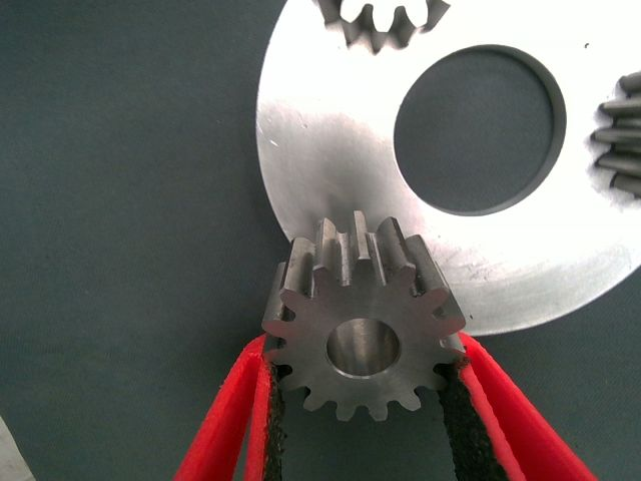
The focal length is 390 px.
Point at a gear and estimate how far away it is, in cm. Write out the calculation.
Pixel: (364, 315)
Endpoints: (276, 364), (442, 276)
Span in pixels = sqrt((442 - 276)^2 + (364 - 276)^2) = 188 px
Physical span ≈ 3.9 cm
Distance from the camera = focal length * physical span / span in pixels = 390 * 3.9 / 188 = 8.1 cm
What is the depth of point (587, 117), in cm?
11.2
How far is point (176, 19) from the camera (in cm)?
12.1
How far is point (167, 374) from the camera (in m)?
0.161
